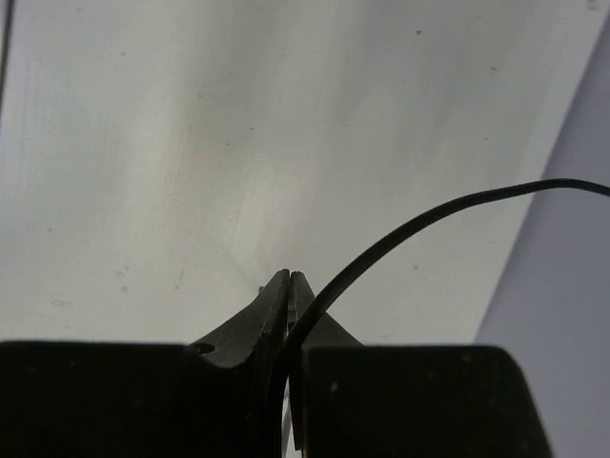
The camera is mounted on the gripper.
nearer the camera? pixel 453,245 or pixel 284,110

pixel 284,110

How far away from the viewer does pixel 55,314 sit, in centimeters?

33 centimetres or so.

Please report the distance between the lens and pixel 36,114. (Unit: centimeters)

Roughly 28 centimetres.

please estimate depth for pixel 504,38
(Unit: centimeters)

48 centimetres from the camera.

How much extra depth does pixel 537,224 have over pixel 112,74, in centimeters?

Approximately 32 centimetres.

